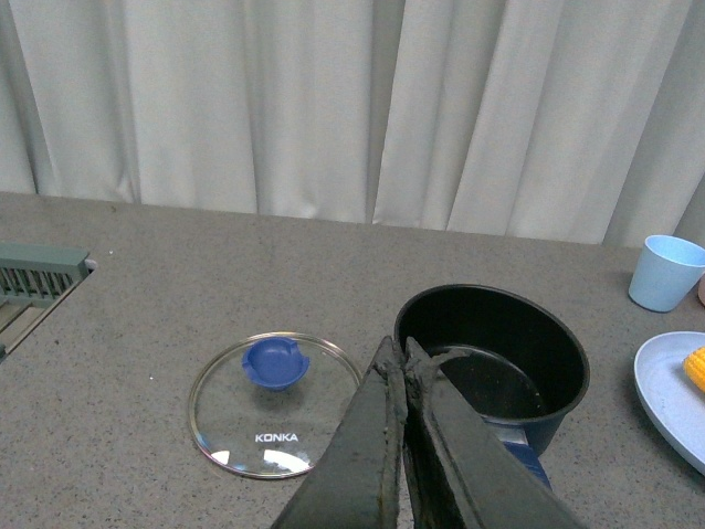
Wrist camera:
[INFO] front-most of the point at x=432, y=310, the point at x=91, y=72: The point at x=432, y=310.
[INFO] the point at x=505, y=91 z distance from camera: 23.6 inches.
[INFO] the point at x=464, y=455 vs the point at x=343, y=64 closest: The point at x=464, y=455.
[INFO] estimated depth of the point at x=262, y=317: 20.7 inches.
